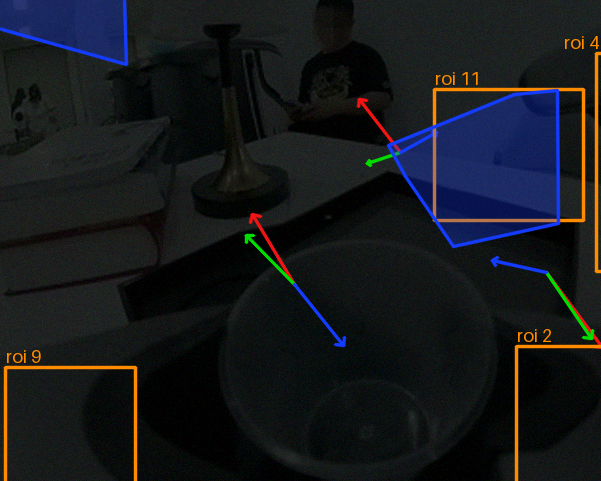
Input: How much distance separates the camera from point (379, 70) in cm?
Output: 107.2 cm
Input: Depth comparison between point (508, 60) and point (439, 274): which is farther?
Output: Point (508, 60)
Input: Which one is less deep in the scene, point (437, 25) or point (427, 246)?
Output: Point (427, 246)
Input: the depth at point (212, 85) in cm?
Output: 112.2 cm
